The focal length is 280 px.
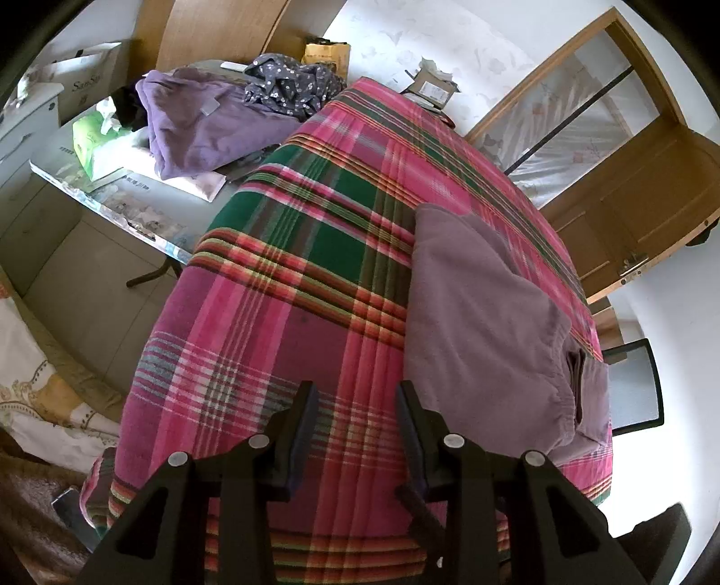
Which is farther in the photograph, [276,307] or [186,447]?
[276,307]

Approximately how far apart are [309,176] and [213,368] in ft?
0.518

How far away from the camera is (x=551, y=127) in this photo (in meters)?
1.112

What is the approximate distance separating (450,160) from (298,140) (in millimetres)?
279

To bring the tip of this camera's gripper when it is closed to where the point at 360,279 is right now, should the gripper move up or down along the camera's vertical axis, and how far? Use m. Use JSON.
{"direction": "up", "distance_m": 0.058}

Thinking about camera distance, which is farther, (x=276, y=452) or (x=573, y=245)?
(x=573, y=245)

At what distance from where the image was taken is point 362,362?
15.0cm

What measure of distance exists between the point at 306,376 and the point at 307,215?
0.350 feet

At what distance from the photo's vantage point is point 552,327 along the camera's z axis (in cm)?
22.9

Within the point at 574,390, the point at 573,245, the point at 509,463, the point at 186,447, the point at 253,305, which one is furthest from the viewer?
the point at 573,245

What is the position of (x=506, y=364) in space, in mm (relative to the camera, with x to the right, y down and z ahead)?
(113, 37, 184)

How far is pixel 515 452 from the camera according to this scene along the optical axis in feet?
0.502

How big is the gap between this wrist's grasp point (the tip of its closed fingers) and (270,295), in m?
0.065

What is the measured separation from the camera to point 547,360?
215 mm

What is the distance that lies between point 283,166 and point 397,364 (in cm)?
16.5

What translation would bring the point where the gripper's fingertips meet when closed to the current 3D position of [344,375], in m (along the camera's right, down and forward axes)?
(-0.007, -0.003, 0.010)

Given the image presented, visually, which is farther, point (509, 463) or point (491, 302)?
point (491, 302)

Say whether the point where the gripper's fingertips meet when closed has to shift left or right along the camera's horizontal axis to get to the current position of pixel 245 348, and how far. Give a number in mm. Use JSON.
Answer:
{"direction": "left", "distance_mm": 52}

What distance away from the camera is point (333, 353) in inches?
5.65

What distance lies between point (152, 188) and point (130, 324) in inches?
25.96

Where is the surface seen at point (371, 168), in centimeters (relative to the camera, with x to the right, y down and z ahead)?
(1.3, -14.3, 24.0)

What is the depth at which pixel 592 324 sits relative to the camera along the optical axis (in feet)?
1.667

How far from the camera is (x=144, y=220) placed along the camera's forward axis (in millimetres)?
223

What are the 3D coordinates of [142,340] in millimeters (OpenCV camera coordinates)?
(-673, 78, 670)

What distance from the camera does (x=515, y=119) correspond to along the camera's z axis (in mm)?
1176

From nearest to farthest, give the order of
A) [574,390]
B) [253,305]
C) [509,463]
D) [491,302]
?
[509,463], [253,305], [491,302], [574,390]

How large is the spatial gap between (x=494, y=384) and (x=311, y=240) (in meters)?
0.154
